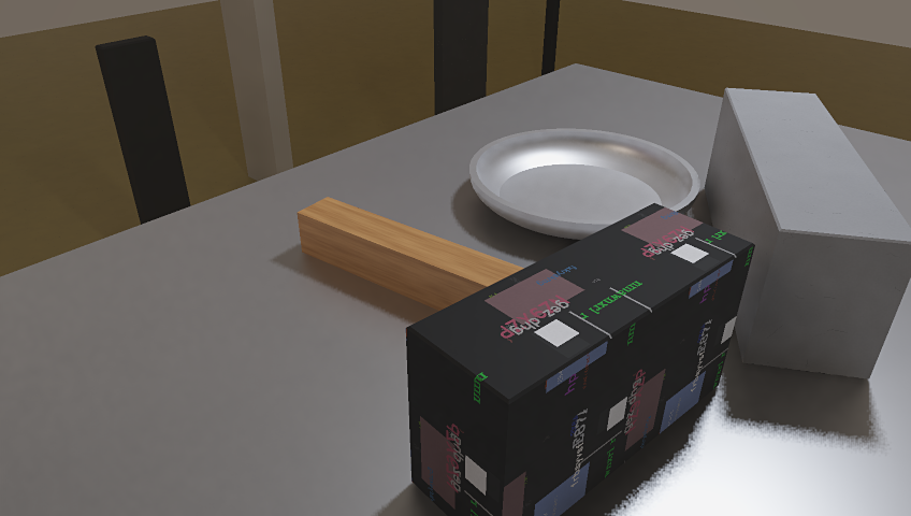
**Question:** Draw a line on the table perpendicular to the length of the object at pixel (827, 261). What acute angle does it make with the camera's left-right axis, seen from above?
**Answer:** 11°.

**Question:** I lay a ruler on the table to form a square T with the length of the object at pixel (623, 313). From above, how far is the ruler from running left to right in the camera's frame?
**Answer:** 48°.

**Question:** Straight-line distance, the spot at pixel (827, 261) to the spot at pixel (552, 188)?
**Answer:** 19.0 cm.

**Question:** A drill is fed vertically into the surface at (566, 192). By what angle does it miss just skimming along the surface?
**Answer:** 90°.

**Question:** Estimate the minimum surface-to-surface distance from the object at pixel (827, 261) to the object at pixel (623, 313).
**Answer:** 2.0 cm.

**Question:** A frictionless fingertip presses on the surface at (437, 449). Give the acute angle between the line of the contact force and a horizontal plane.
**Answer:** 0°.

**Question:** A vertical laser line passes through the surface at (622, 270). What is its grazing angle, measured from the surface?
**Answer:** 90°.

